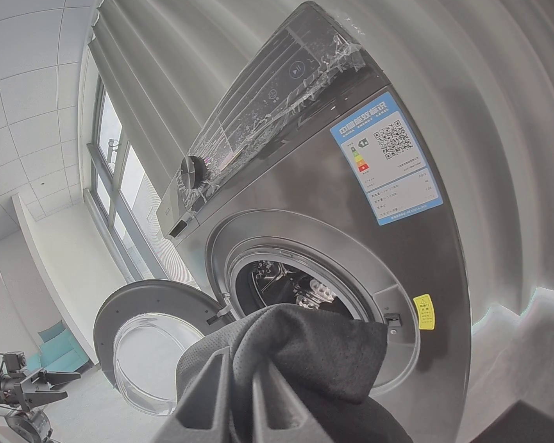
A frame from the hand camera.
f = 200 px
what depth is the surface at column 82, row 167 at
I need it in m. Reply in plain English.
From where the picture was taken, the surface at column 82, row 167 is about 2.283 m away.
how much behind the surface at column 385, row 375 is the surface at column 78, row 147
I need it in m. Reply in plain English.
Along the viewing axis, the surface at column 78, row 147 lies beyond the surface at column 385, row 375 by 1.673 m.
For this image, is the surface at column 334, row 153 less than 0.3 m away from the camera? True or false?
true
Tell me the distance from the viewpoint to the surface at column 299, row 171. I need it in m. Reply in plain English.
The surface at column 299, row 171 is at a depth of 0.232 m.
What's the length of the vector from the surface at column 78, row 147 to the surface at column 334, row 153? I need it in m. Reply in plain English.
Between the surface at column 78, row 147 and the surface at column 334, row 153, the distance is 3.435 m.
